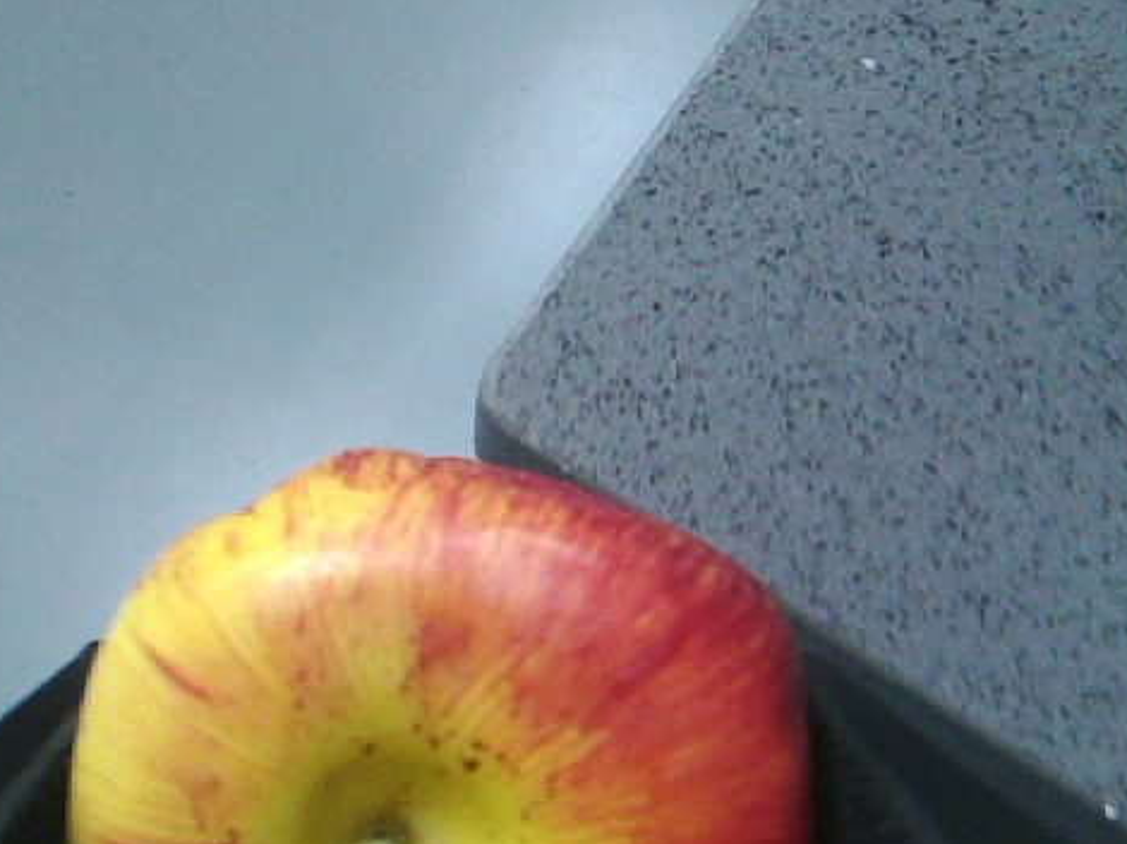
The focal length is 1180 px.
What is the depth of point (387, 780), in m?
0.093
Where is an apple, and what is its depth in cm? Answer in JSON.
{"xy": [444, 751], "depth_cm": 9.1}
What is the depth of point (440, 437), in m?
1.159
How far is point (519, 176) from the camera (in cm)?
125.6
